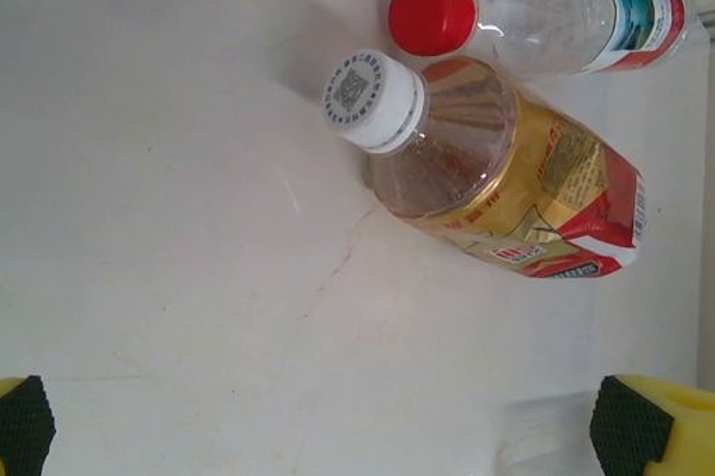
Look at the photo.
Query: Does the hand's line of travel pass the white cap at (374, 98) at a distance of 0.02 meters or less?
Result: no
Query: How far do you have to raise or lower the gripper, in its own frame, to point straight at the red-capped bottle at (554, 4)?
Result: up: 0.045 meters
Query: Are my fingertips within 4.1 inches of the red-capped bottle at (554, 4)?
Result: no
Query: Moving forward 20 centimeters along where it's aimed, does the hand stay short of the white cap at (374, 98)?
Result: no
